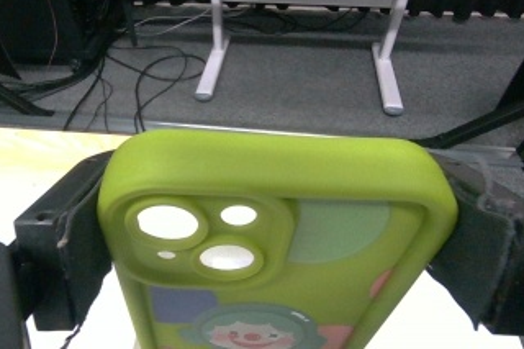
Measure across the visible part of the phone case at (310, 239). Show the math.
Real size ≈ 7.2 cm
Edges: (105, 239), (446, 239)
Size in pixels = 446 - 105 = 341 px
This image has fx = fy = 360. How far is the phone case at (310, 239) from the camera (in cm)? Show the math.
Distance from the camera = focal length × real size / size in pixels = 360 × 7.2 / 341 = 7.6 cm
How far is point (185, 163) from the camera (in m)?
0.07
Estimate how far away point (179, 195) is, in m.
0.07
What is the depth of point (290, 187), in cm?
6.6
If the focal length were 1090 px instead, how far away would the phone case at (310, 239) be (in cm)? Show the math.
Distance from the camera = focal length × real size / size in pixels = 1090 × 7.2 / 341 = 23.0 cm
